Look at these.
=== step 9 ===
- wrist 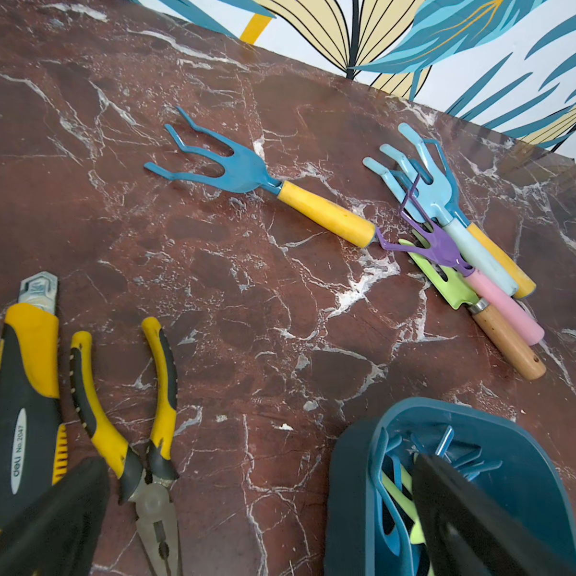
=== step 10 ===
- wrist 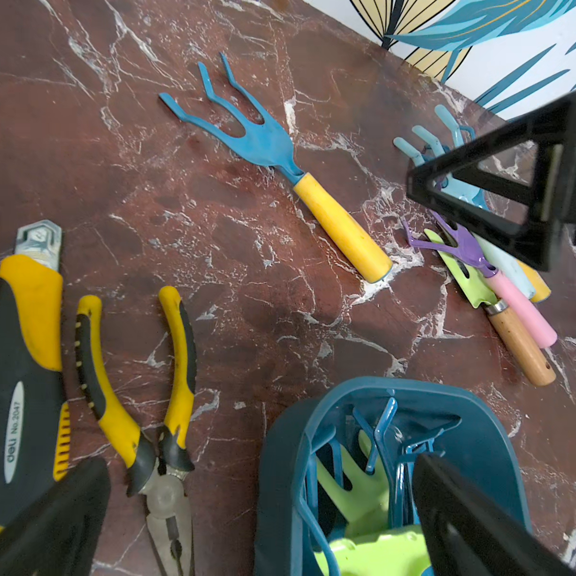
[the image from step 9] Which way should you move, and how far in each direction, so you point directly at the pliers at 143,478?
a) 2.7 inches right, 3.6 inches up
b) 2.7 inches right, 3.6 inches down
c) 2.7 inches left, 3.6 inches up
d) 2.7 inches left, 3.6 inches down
d
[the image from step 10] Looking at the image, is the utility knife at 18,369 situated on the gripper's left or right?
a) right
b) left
b
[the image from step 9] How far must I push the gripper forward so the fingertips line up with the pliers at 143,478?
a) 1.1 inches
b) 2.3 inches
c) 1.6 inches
b
